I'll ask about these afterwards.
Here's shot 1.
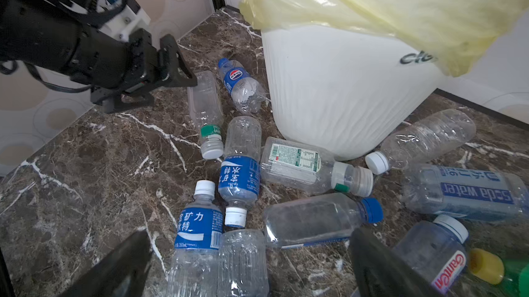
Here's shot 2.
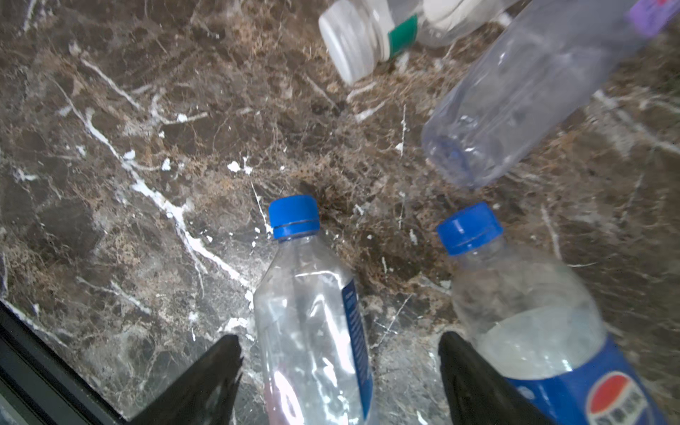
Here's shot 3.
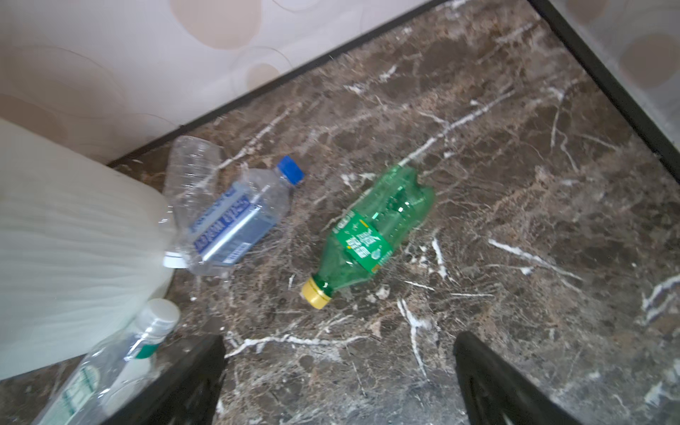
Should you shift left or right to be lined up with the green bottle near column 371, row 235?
Right

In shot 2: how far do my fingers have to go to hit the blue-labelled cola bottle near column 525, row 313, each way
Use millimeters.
85 mm right; 0 mm up; 14 mm forward

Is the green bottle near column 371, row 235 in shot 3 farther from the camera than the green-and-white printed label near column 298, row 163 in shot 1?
No

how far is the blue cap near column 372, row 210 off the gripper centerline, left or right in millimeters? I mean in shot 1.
168 mm right

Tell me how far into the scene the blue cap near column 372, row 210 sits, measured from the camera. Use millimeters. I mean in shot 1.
Approximately 280 mm

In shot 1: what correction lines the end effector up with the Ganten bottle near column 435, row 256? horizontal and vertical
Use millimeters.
216 mm right; 150 mm down

